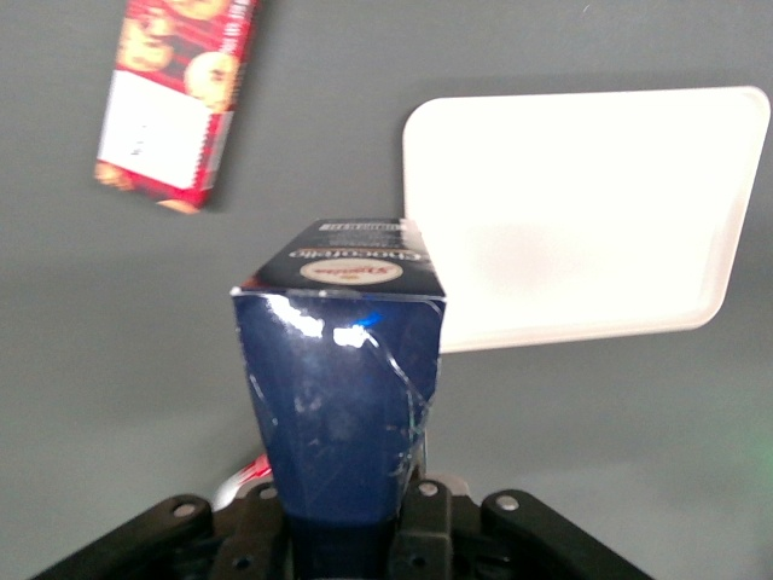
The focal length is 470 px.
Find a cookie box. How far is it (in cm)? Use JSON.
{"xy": [342, 399], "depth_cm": 8.7}
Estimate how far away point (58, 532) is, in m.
0.523
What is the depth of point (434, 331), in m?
0.084
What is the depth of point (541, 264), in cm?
47.0
